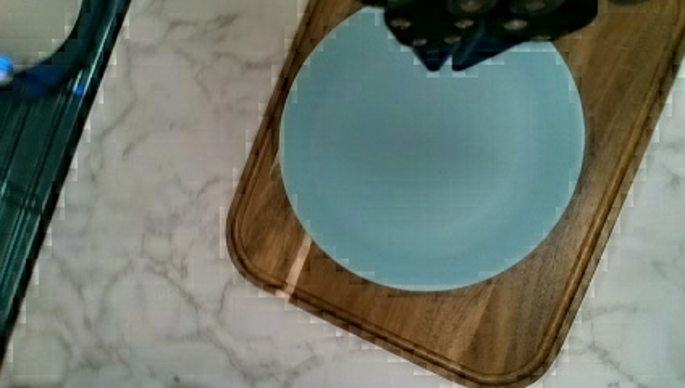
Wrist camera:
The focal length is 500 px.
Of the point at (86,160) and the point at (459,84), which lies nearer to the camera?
the point at (459,84)
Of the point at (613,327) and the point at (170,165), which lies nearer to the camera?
the point at (613,327)
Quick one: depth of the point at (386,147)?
17.6 in
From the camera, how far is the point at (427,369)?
17.2 in
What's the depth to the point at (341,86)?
18.0 in
